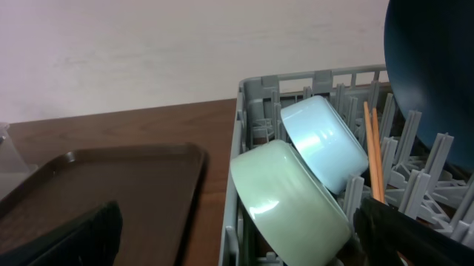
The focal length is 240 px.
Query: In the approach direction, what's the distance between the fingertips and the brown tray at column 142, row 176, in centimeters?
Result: About 25.1 cm
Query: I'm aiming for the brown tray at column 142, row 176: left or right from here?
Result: Left
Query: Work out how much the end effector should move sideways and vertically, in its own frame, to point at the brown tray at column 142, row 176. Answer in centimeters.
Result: 15.2 cm to the left and 15.6 cm down
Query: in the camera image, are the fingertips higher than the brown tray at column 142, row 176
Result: No
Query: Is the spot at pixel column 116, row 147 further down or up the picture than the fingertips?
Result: Up
